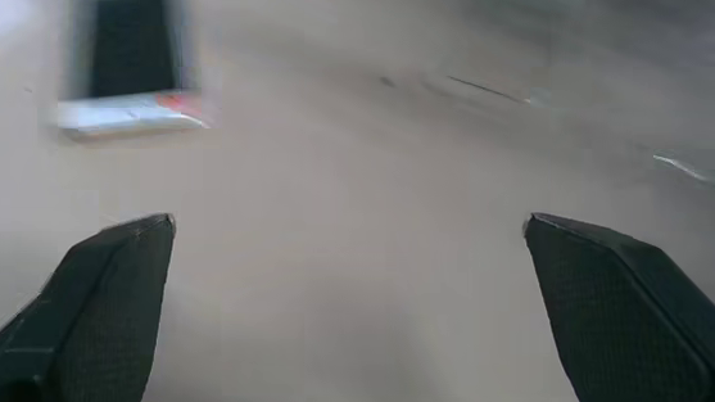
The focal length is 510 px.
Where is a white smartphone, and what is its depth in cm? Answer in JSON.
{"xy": [129, 55], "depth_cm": 22.7}
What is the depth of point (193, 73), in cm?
22.4
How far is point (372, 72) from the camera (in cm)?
23.6
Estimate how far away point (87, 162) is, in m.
0.194
